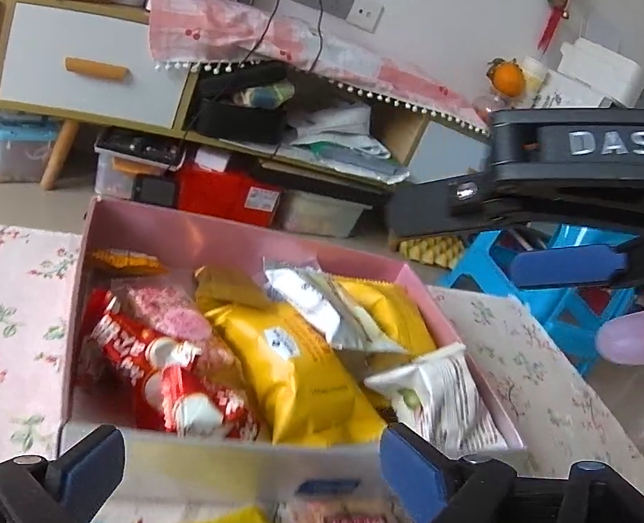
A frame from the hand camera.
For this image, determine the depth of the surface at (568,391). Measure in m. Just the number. 0.465
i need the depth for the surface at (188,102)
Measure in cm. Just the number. 97.6
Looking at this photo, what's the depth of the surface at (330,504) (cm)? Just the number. 22.0
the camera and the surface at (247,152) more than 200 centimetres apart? No.
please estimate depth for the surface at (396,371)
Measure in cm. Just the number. 28.7
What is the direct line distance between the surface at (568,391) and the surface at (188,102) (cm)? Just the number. 84.2
